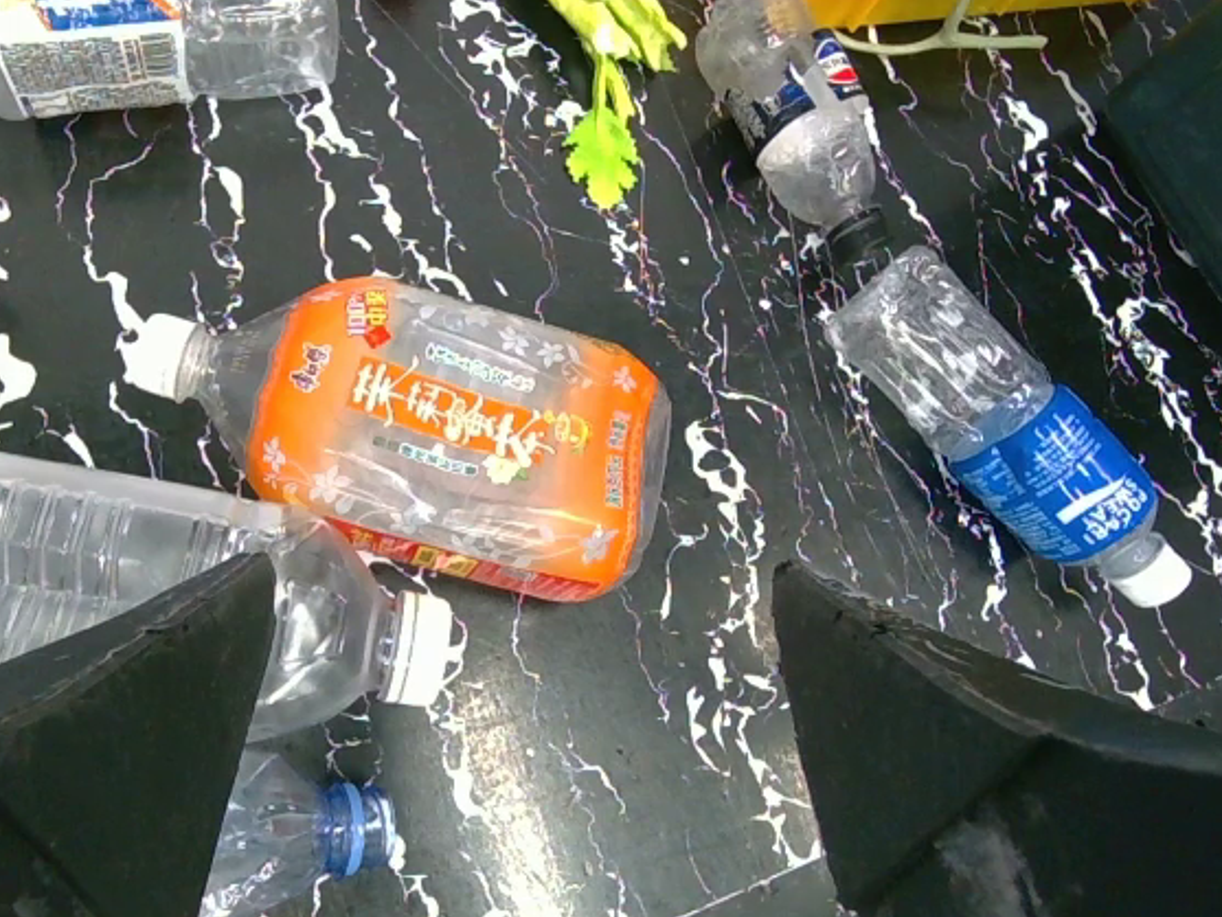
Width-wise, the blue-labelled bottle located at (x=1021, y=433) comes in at 2.5 in.
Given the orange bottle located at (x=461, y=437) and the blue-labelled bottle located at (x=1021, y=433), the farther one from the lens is the blue-labelled bottle.
